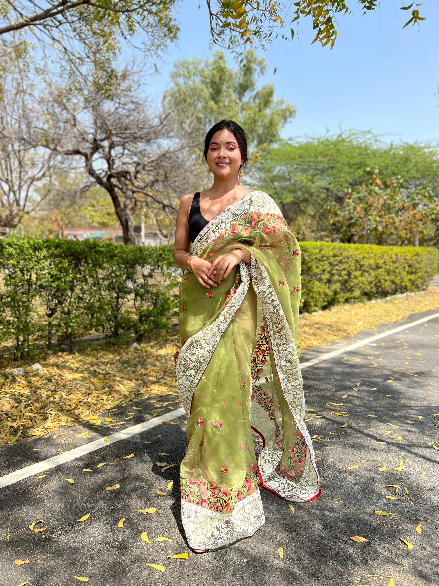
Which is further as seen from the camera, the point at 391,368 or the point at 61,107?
the point at 61,107

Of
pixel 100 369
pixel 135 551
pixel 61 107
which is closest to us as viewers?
pixel 135 551

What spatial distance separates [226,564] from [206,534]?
0.19 meters

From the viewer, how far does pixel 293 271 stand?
9.25 feet

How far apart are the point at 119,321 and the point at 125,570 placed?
14.0 feet

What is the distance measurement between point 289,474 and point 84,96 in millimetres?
9386

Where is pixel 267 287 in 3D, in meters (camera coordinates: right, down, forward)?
(0.31, -0.03, 2.62)

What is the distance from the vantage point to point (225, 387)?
8.14 feet

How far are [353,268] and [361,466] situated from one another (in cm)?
869

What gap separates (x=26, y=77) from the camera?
10.1 metres

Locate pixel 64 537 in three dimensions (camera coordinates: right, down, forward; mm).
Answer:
(-882, 1388, 2330)

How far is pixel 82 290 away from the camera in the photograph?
18.5 feet

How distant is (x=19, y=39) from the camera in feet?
28.2

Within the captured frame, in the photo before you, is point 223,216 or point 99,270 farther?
point 99,270

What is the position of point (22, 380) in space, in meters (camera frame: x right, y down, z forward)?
(-2.23, 0.99, 4.64)

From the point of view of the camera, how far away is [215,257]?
2.61 m

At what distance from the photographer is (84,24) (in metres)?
7.42

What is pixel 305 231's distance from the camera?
100.0 ft

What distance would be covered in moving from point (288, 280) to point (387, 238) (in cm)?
2457

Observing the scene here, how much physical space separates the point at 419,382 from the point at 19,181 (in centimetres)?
2226

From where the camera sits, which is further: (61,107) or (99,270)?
(61,107)

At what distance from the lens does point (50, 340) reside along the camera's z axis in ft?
18.1

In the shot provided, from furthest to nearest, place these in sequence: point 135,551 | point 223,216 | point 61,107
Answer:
1. point 61,107
2. point 223,216
3. point 135,551
